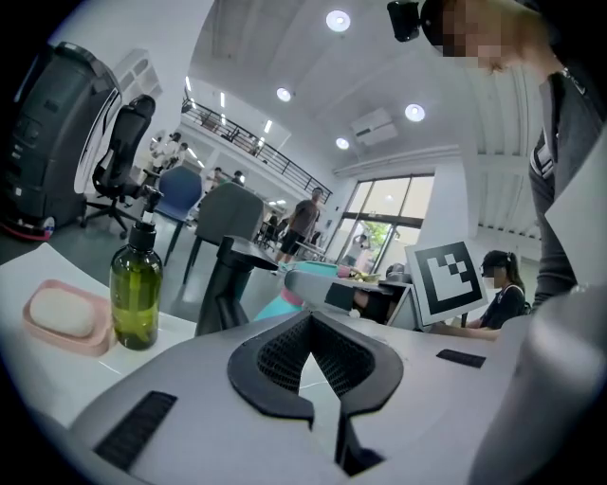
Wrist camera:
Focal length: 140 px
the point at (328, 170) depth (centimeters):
663
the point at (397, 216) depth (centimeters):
401
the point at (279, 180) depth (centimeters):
559
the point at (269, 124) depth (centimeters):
514
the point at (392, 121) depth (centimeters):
321
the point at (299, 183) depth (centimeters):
613
